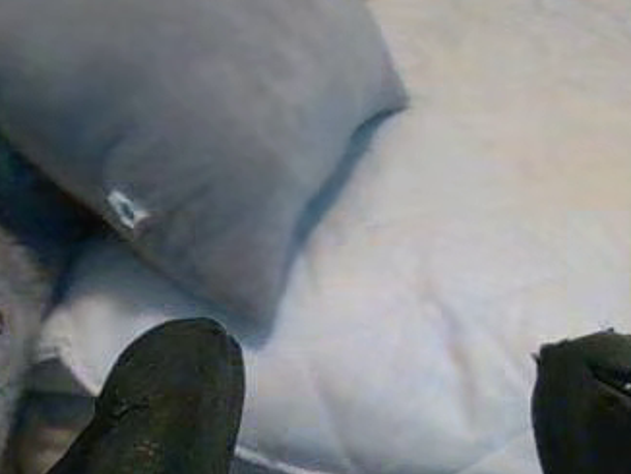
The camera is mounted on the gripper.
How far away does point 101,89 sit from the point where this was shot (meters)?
Roughly 0.466 meters from the viewpoint.
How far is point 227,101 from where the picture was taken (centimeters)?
I'd estimate 49.7 centimeters.
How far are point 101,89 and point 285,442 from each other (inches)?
Straight line: 9.3 inches.
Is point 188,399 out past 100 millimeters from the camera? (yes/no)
No.
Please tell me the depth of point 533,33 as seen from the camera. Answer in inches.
Around 39.4 inches.
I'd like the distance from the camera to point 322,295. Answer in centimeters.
Point 322,295 sits about 52.5 centimeters away.
